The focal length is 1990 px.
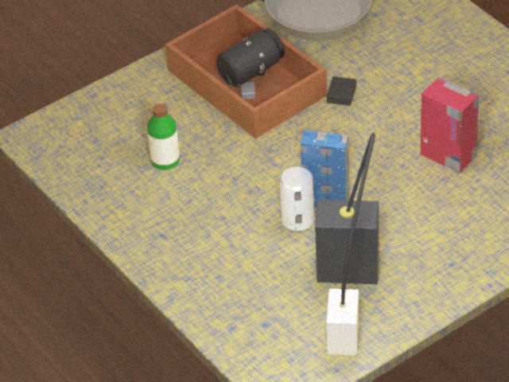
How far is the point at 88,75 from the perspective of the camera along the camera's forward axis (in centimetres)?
558.8

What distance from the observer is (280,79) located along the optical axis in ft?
14.143

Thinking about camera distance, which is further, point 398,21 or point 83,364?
point 83,364

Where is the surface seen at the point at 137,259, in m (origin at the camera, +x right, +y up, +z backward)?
(-0.231, -0.135, -3.947)

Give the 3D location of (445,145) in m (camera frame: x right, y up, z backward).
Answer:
(0.390, 0.093, -4.055)

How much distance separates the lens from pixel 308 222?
3.971 metres

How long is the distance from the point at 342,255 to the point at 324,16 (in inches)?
32.38

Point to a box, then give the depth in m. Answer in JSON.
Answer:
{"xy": [341, 91], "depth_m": 4.246}

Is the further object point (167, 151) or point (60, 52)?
point (60, 52)

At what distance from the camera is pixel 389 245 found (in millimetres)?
3942

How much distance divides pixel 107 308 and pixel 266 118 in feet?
3.195

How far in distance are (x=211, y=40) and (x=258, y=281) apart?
71.6 cm

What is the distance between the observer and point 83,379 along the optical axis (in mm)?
4783

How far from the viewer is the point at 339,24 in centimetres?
443.6

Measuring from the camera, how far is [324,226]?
12.363ft

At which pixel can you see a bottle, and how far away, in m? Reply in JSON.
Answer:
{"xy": [163, 138], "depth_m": 4.066}

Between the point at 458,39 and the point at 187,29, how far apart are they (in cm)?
147.9

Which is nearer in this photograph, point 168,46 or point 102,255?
point 102,255

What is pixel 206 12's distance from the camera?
5.765 meters
